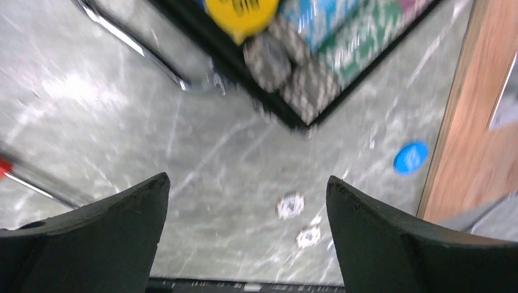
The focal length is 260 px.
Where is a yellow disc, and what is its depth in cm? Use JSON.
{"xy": [242, 16], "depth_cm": 17.2}
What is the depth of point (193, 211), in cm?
29.1
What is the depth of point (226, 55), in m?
0.181
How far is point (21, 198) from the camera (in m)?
0.228
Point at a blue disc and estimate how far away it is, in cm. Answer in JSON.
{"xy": [410, 158], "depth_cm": 35.3}
